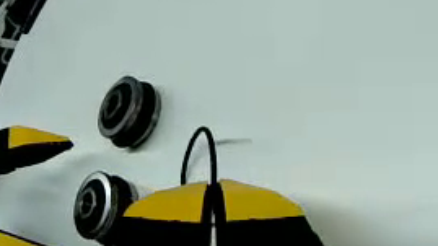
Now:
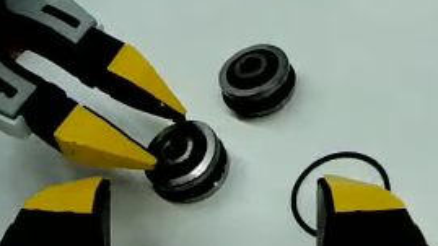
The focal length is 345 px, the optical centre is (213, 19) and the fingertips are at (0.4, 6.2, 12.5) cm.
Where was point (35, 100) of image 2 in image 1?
out of view
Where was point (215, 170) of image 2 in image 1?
[120, 204]
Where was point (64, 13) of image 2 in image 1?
out of view
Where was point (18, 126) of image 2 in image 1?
out of view
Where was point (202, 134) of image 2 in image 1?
[98, 180]
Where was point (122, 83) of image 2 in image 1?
[24, 149]
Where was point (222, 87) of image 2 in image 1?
[102, 134]
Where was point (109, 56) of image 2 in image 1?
[6, 140]
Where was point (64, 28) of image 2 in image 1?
out of view
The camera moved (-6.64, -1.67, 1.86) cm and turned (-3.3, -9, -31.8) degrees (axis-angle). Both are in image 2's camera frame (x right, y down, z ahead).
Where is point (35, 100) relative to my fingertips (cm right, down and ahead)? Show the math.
In image 1: out of view, so can't triangulate
Estimated depth ≈ 14.5 cm
Right of the camera ≈ -8.5 cm
Down from the camera ≈ 3.8 cm
From the fingertips = (right, down, depth) - fingertips = (-8.5, 3.8, 14.5) - (0.4, 6.2, 12.5) = (-8.9, -2.4, 2.0) cm
Is that point where the fingertips would close? no
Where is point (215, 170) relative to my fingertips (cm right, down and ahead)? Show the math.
In image 1: (120, 204)
Lens distortion: too large to triangulate
Estimated depth ≈ 15.3 cm
Right of the camera ≈ 0.1 cm
Down from the camera ≈ 7.2 cm
From the fingertips = (right, down, depth) - fingertips = (0.1, 7.2, 15.3) - (0.4, 6.2, 12.5) = (-0.3, 1.0, 2.8) cm
Is that point where the fingertips would close? no
